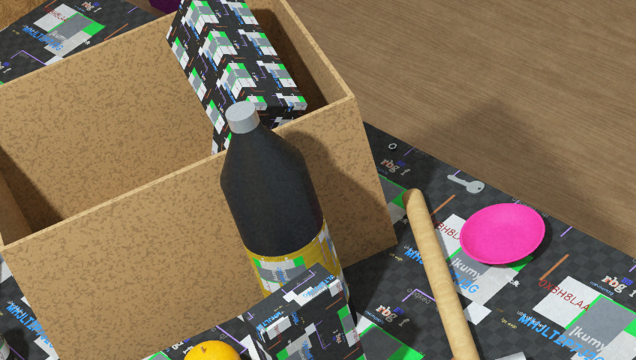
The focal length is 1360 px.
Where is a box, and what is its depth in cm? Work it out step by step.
Position in the image: (232, 63)
Opposite edges: (192, 85), (269, 42)
Size in the image = √((269 - 192)² + (85 - 42)²) = 88 px
Actual size ≈ 10.0 cm
Depth = focal length · actual size / size in the image = 1360 · 10.0 / 88 = 154.5 cm
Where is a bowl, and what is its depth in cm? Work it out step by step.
Position in the image: (502, 233)
Opposite edges: (460, 234), (544, 234)
Size in the image = 544 - 460 = 84 px
Actual size ≈ 9.4 cm
Depth = focal length · actual size / size in the image = 1360 · 9.4 / 84 = 152.2 cm
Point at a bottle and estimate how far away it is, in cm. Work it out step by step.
Position in the image: (274, 204)
Opposite edges: (240, 233), (319, 207)
Size in the image = √((319 - 240)² + (233 - 207)²) = 83 px
Actual size ≈ 8.5 cm
Depth = focal length · actual size / size in the image = 1360 · 8.5 / 83 = 139.3 cm
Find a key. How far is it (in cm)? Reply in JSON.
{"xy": [470, 187], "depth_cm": 160.9}
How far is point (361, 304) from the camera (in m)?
1.51
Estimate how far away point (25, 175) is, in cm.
169.7
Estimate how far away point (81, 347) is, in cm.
149.5
